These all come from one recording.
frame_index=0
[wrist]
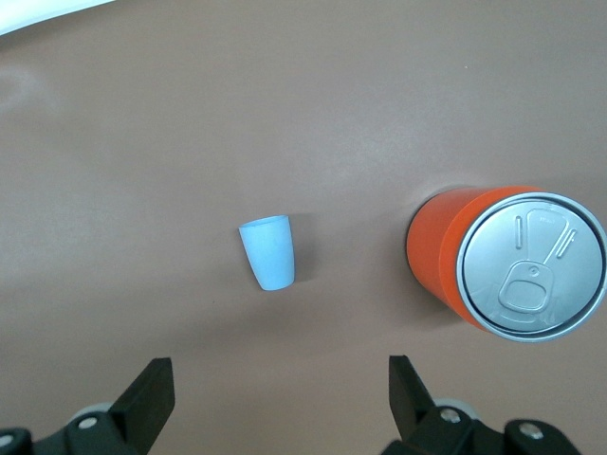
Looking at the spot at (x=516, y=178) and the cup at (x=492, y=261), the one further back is the spot at (x=516, y=178).
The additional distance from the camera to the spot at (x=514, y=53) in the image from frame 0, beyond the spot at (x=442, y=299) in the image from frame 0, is 9.7 centimetres.
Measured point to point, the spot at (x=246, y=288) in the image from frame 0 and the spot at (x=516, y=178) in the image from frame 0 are 47.9 centimetres apart.
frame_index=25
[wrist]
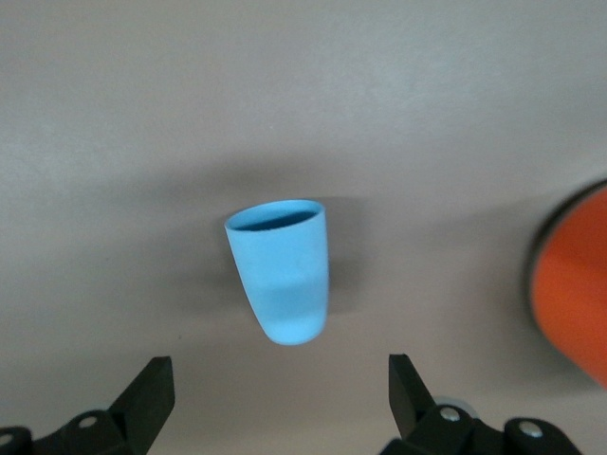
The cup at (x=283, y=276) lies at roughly 27.7 centimetres from the camera.
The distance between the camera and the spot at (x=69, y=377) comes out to 37.8 centimetres.
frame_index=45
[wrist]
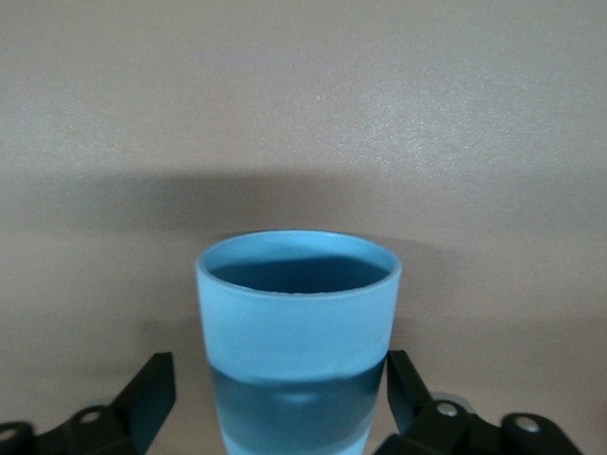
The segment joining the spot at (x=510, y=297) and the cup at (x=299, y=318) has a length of 12.1 centimetres.
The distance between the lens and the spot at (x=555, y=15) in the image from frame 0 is 56.5 centimetres.
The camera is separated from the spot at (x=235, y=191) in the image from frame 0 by 61.2 centimetres.
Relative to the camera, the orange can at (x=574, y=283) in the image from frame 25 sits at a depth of 26.6 centimetres.
